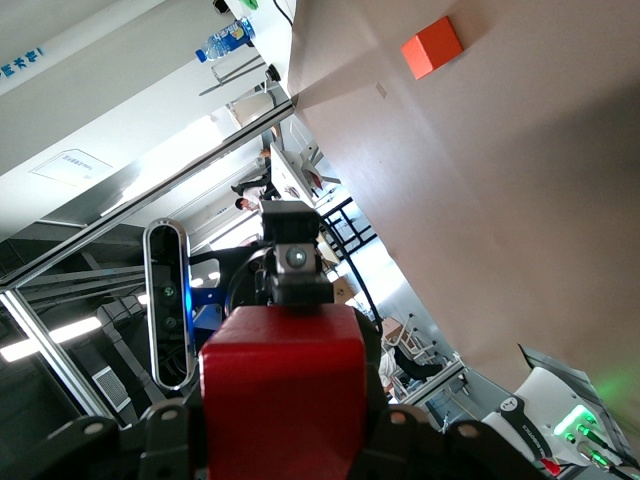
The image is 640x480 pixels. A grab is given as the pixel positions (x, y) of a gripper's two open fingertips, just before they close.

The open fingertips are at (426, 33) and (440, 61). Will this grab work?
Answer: No

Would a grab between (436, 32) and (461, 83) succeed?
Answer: No

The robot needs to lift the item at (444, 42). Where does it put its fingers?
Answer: [[423, 20], [447, 71]]

